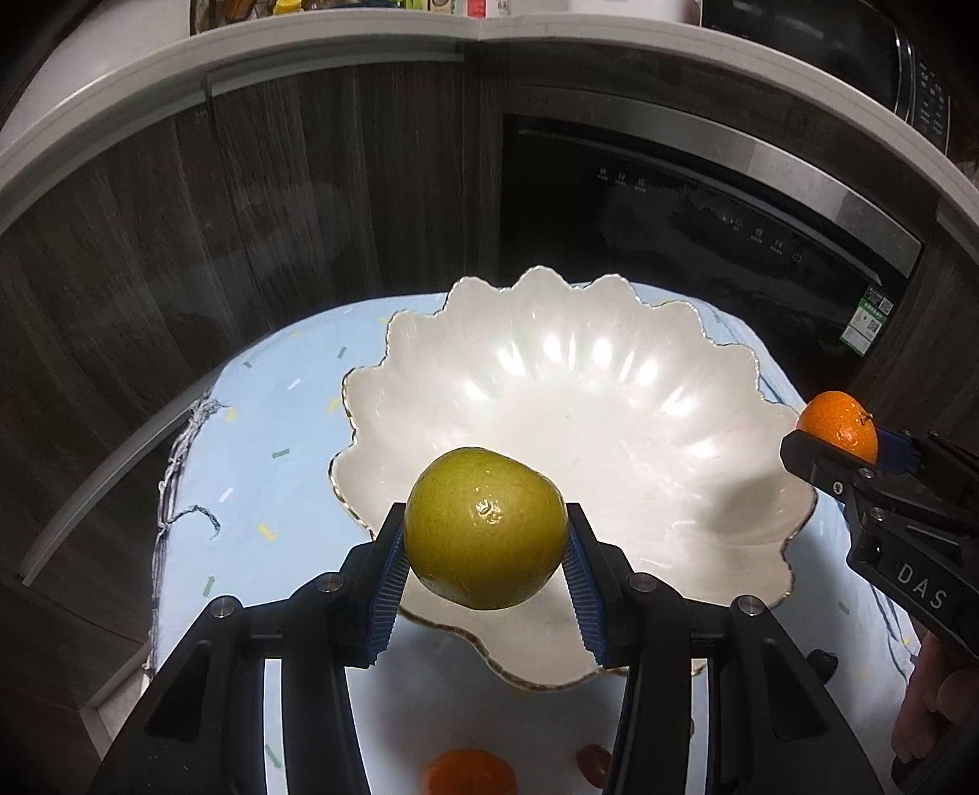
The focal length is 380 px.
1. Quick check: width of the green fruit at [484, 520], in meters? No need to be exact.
0.04
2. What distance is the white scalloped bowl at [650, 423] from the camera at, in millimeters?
264
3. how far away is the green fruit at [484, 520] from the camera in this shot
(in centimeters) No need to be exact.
9
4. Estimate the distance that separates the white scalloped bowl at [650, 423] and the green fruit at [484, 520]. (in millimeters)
218
